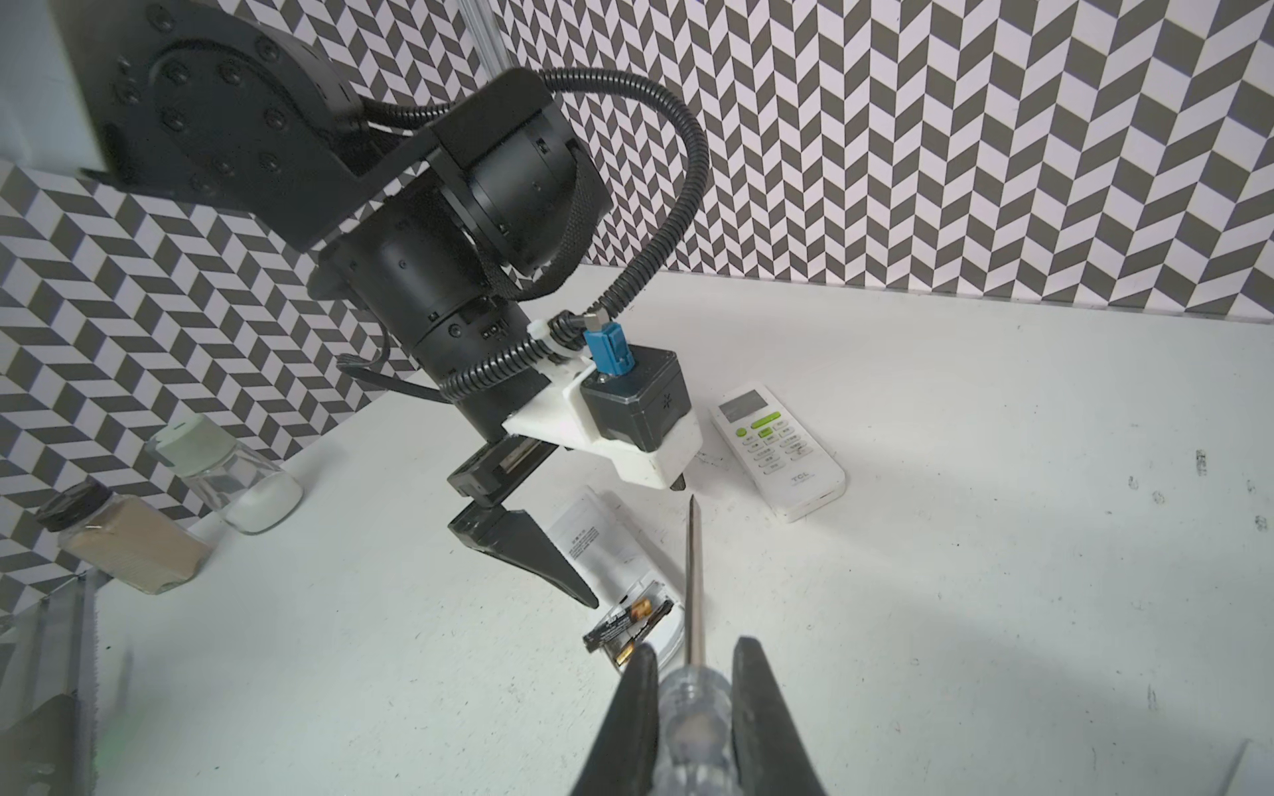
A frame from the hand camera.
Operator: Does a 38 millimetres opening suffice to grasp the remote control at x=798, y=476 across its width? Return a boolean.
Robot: False
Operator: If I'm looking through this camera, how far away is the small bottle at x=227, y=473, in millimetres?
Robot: 434 millimetres.
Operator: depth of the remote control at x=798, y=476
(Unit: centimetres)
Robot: 32.2 centimetres.
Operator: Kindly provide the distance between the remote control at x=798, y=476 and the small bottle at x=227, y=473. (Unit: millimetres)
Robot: 543 millimetres.
